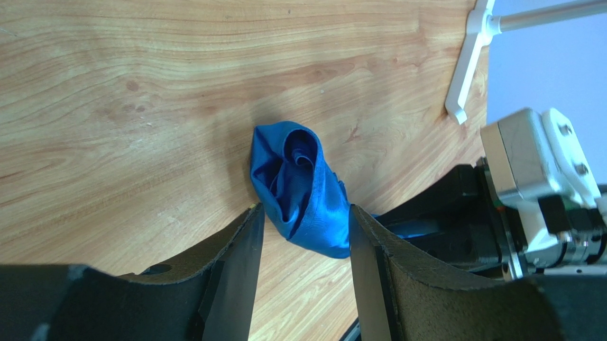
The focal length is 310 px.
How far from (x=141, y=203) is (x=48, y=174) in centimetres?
4.1

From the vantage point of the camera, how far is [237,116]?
0.197 metres

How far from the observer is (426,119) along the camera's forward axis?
424 mm

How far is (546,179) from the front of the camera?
0.127 m

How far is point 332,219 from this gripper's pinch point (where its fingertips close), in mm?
58

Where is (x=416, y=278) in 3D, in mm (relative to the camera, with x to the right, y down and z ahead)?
(23, 22, 64)

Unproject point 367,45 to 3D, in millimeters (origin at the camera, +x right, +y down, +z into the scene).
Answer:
(58, -124, 297)

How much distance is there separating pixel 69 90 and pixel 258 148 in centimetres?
10.1

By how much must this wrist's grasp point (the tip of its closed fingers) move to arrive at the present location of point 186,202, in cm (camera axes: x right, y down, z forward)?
(-7.0, -0.2, 2.8)

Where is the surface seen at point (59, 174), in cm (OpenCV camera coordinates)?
(-10.8, 0.1, 13.3)

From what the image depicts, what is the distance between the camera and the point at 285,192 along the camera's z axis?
193 mm

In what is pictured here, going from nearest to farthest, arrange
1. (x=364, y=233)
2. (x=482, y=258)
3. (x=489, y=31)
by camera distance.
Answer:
(x=364, y=233)
(x=482, y=258)
(x=489, y=31)

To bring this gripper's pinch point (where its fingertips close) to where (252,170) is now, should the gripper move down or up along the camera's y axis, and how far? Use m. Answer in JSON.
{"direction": "up", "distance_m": 0.021}

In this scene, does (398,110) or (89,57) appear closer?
(89,57)

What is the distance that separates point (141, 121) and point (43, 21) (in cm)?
5.2

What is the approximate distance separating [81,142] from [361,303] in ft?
0.453

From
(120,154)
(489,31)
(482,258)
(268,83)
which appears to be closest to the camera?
(120,154)

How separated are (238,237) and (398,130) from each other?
0.303m

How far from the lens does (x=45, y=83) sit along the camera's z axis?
12.6 centimetres

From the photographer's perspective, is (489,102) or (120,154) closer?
(120,154)

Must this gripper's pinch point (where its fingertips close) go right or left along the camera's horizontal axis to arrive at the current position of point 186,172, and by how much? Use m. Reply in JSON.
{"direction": "left", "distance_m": 0.069}

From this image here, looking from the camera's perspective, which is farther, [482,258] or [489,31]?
[489,31]

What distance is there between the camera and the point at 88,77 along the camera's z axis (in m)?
0.136

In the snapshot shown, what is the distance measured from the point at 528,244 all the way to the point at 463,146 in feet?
1.424

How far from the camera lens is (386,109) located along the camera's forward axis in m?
0.337

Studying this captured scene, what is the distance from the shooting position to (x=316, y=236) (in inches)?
7.92

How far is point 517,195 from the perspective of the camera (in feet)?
0.449
